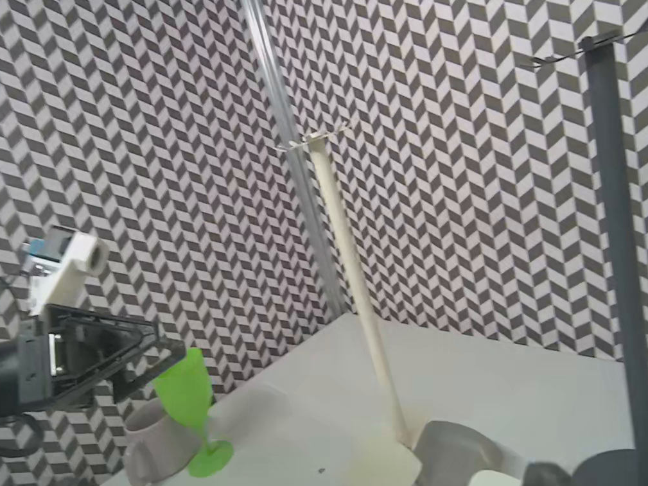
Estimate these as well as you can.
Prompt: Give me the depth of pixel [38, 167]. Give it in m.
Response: Approx. 0.657 meters

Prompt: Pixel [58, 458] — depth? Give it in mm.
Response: Approx. 685 millimeters

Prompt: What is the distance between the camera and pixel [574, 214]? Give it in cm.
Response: Approx. 60.9 centimeters

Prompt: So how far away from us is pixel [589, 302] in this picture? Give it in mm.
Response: Approx. 636 millimeters

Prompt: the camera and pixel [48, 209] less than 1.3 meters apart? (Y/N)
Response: Y

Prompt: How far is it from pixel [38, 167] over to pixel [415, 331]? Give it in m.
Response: Approx. 0.717 meters

